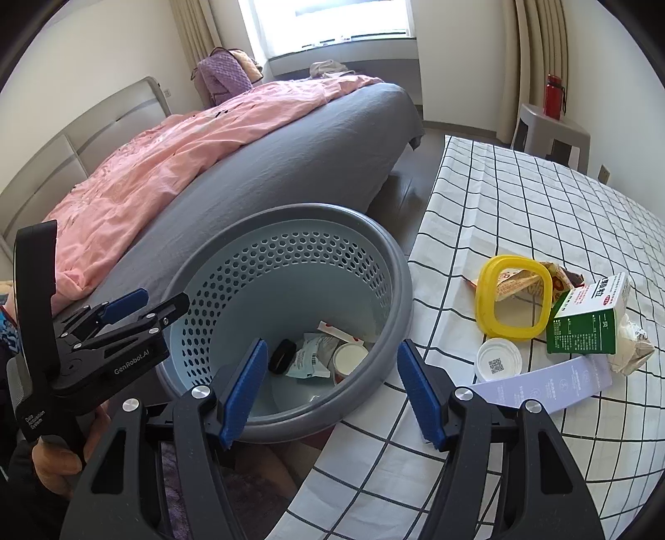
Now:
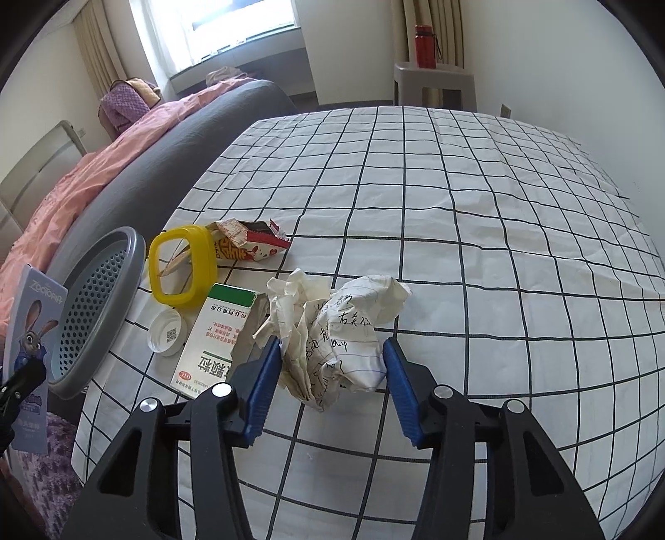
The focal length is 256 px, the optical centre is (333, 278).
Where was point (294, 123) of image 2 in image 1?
[491, 154]
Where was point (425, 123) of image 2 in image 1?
[593, 195]
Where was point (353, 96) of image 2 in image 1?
[458, 120]
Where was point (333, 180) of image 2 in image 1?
[569, 239]
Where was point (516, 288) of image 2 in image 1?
[657, 347]
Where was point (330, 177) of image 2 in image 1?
[564, 234]
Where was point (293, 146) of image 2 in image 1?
[511, 184]
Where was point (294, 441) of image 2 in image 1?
[595, 440]
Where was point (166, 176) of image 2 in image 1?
[329, 158]
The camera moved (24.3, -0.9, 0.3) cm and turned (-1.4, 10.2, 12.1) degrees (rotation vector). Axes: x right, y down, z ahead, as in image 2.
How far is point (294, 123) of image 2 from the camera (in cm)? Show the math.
Match in image 1: (491, 154)
Lens distortion: too large to triangulate
Estimated depth: about 40.4 cm
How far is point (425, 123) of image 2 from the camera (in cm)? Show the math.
Match in image 1: (593, 195)
Lens distortion: too large to triangulate
Estimated depth: about 33.6 cm
